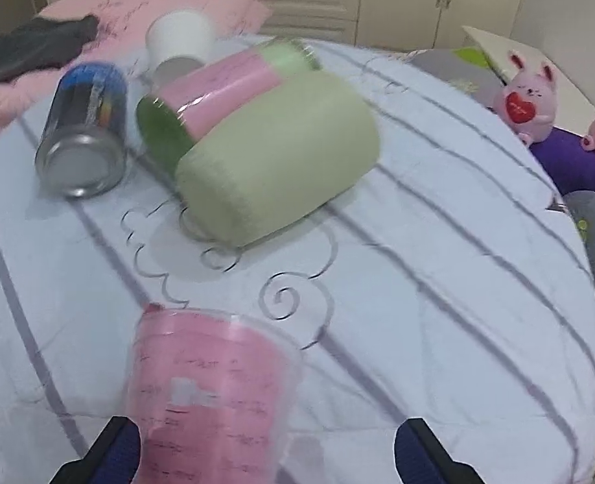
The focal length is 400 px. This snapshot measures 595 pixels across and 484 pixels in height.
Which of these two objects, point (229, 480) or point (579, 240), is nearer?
point (229, 480)

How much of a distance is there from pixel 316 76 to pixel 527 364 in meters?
0.203

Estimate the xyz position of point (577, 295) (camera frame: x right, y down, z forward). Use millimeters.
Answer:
(195, 26, 227)

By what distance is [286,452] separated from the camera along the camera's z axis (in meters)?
0.156

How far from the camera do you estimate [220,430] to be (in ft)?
0.374

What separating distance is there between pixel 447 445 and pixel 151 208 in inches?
8.76

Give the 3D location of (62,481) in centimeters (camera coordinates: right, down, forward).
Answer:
(-5.4, 5.2, 6.7)

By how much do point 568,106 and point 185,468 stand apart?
1.401m

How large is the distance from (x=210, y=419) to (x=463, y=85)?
1.176m

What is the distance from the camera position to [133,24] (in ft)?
3.146

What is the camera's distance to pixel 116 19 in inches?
39.04

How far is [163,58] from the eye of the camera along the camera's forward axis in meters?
0.308

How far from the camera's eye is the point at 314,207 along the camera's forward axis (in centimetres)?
23.4

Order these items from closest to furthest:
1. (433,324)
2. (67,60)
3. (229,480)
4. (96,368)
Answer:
(229,480), (96,368), (433,324), (67,60)

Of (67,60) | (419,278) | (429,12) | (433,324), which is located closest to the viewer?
(433,324)

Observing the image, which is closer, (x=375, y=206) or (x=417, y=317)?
(x=417, y=317)

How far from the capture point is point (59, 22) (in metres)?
0.946

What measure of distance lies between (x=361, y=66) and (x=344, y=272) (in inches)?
11.10

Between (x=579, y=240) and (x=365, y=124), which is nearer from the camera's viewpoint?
(x=365, y=124)

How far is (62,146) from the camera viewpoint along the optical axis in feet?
0.729

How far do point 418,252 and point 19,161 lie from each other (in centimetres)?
33.3

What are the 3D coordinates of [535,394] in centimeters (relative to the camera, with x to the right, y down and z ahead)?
(13.1, 7.5, 17.8)

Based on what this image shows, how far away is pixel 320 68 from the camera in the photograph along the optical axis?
29.5 cm
